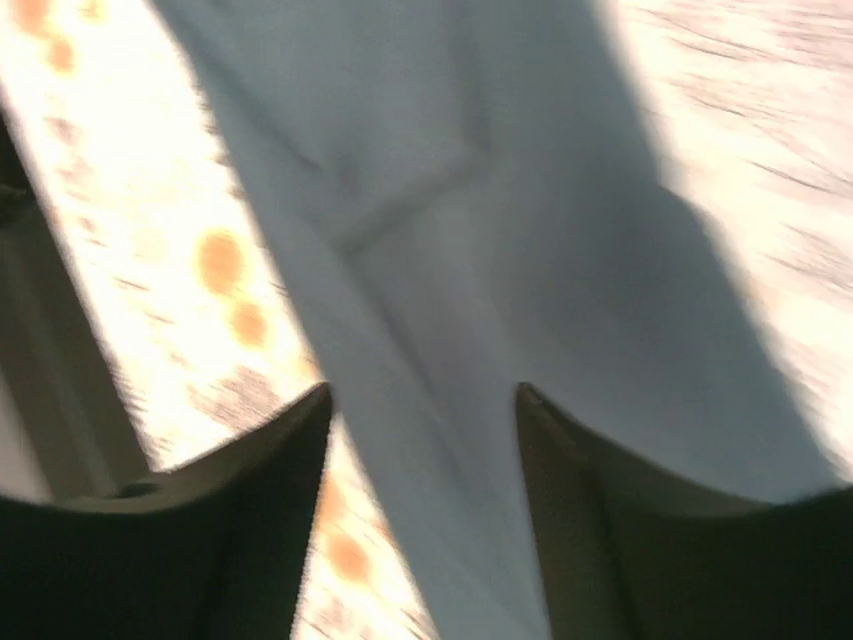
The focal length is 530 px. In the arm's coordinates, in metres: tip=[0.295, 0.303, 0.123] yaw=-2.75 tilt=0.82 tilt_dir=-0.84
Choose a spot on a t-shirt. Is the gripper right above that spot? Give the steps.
T-shirt: pixel (532, 254)
Spot straight below the gripper: (502, 343)
Offset right in the picture ≈ 0.014 m
Offset up in the picture ≈ 0.042 m
Picture right, in the arm's axes = (cos(yaw), sin(yaw)) = (cos(-2.75), sin(-2.75)) = (-0.924, -0.382)
Picture up, in the arm's axes = (-sin(yaw), cos(yaw)) = (0.382, -0.924)
Move = offset right × picture right + offset up × picture up = 0.014 × (-0.924, -0.382) + 0.042 × (0.382, -0.924) = (0.003, -0.044) m
Target = tip + move = (0.295, 0.303) + (0.003, -0.044) = (0.298, 0.259) m
Distance to move = √(0.003² + (-0.044)²) = 0.044 m
Lined up (within 0.02 m)? 0.044 ≥ 0.02, so no
